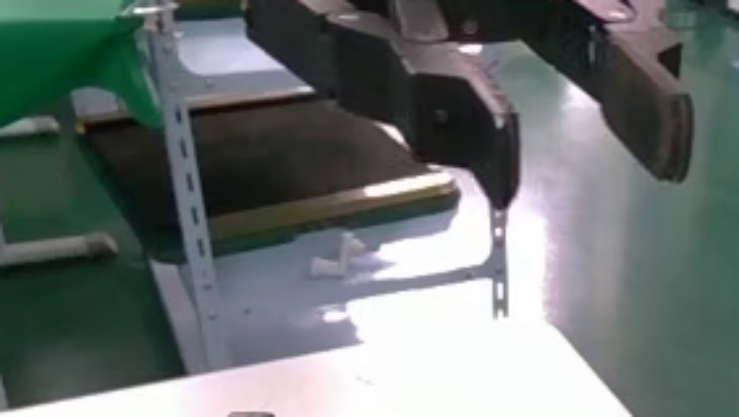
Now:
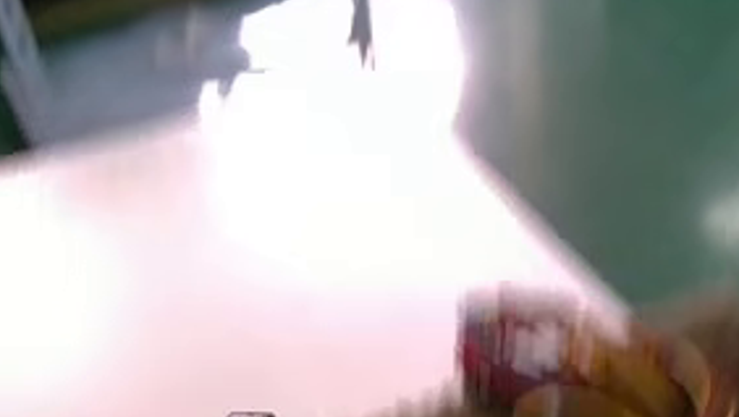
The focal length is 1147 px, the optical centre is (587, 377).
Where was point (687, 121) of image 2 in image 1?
out of view
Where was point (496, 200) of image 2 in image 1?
out of view
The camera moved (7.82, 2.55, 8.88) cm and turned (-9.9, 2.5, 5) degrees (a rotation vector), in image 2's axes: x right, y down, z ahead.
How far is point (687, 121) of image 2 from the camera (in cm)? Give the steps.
Match in image 1: out of view, so can't triangulate
Depth by eye ≈ 228.7 cm
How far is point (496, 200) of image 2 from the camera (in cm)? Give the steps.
Match in image 1: out of view, so can't triangulate
Depth by eye ≈ 91.2 cm
